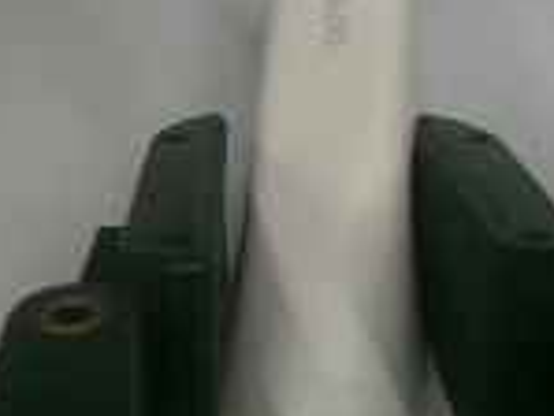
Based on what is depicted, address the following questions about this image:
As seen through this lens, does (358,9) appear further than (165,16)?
No

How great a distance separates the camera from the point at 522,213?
0.243 ft

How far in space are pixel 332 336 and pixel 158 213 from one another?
0.020 m

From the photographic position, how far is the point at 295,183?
87 millimetres

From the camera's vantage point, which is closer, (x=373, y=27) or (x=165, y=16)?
(x=373, y=27)

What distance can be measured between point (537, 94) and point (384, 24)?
1.49 inches

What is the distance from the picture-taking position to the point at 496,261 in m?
0.071

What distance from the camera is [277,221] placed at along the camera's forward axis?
8.5 centimetres

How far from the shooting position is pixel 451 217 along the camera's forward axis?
3.16 inches

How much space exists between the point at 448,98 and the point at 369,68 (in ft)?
0.112

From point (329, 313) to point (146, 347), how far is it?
1.9cm

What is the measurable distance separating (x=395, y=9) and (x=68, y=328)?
0.194 feet

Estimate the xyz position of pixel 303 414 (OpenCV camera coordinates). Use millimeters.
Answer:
(2, 18, 75)

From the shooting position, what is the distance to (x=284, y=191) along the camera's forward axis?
0.087 m

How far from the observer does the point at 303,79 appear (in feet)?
0.309

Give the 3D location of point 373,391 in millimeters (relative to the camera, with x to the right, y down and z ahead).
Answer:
(9, 17, 78)

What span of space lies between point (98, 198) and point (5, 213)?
1.4cm

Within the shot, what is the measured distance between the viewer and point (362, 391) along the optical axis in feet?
0.253

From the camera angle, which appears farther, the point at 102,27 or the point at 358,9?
the point at 102,27

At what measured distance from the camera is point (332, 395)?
0.249 ft

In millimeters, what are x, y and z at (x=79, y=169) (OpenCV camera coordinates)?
(-30, -6, 122)
